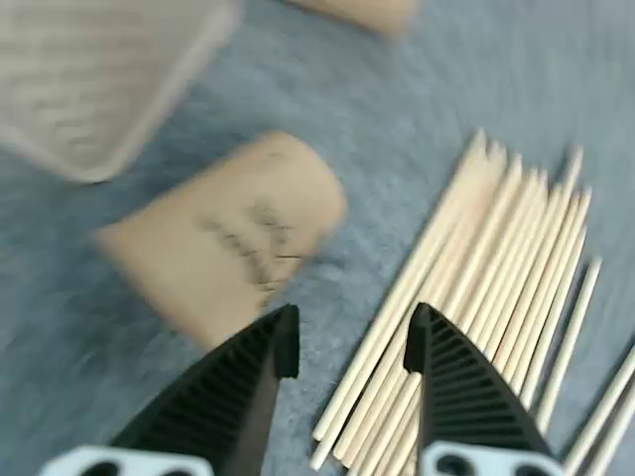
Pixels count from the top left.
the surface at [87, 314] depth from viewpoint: 0.222 m
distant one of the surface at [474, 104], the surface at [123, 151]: The surface at [474, 104]
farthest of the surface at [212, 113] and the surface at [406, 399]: The surface at [212, 113]
